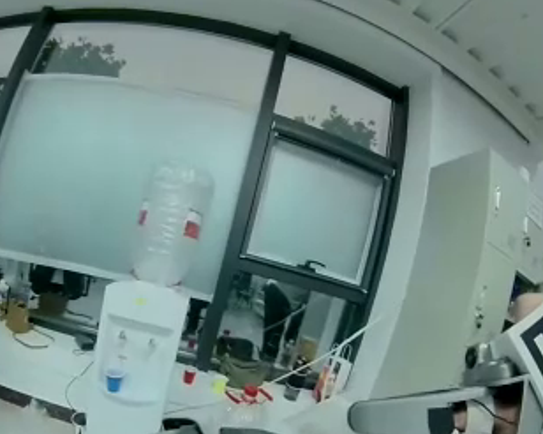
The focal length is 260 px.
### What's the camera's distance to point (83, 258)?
Depth: 1.3 m.

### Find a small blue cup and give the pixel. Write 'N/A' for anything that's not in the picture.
(110, 380)

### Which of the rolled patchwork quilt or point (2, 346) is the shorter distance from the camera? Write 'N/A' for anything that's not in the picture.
N/A

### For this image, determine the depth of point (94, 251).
That's 1.3 m.

